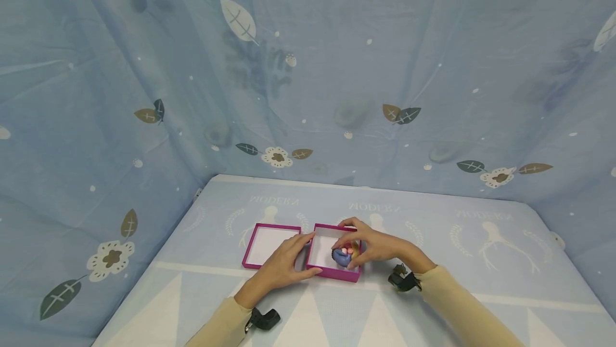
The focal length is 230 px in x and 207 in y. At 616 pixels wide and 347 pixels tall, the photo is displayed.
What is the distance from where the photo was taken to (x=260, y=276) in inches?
18.00

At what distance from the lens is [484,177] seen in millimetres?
635

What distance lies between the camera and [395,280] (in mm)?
460

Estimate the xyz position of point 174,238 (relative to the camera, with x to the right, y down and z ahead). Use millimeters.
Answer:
(-362, 192, 607)

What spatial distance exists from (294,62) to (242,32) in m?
0.114

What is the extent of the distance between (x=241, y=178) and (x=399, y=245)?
54.5 centimetres

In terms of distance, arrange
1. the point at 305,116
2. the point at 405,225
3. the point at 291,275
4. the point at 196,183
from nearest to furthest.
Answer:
1. the point at 291,275
2. the point at 305,116
3. the point at 405,225
4. the point at 196,183

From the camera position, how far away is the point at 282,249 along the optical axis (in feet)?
1.656

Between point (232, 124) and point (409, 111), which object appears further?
point (232, 124)

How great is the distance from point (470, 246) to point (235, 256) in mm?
593

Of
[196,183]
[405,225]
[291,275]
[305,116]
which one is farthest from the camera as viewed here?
[196,183]

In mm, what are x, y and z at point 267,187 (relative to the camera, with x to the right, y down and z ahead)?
(-142, 47, 746)

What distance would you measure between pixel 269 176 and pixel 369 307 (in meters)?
0.483

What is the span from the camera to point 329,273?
0.488 meters

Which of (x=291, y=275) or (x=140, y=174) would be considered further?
(x=140, y=174)

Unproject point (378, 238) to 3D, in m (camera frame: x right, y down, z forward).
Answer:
(0.140, 0.147, 0.467)

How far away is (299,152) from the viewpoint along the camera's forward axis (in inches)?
26.08

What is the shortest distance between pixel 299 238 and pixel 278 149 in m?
0.292

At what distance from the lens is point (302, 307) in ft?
1.576

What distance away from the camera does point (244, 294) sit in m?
0.436

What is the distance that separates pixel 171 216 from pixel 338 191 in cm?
49.7

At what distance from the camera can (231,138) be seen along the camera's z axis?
65.8 centimetres
